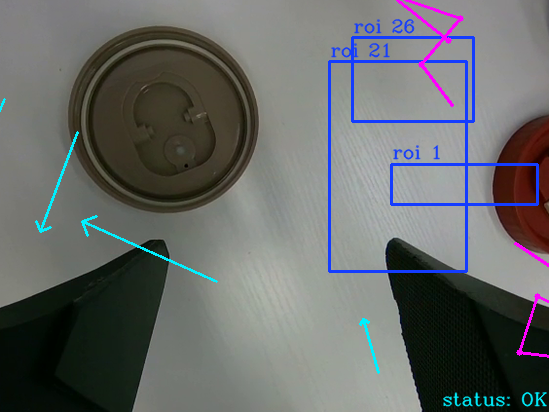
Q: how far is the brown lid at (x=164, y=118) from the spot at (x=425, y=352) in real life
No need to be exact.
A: 206 mm
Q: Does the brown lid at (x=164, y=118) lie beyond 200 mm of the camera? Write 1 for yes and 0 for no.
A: 1
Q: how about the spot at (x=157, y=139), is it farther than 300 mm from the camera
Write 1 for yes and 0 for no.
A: 0
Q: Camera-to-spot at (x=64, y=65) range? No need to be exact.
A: 238 mm
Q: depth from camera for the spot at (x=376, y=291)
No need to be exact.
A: 291 mm
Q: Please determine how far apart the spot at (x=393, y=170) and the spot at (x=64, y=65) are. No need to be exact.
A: 237 mm
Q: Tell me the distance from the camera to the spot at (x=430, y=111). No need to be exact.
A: 288 mm
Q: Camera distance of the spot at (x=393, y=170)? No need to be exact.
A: 286 mm
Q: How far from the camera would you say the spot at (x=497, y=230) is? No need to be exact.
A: 307 mm
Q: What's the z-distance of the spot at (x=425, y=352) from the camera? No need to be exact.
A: 112 mm
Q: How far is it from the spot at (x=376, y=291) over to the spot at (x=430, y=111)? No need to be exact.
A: 143 mm
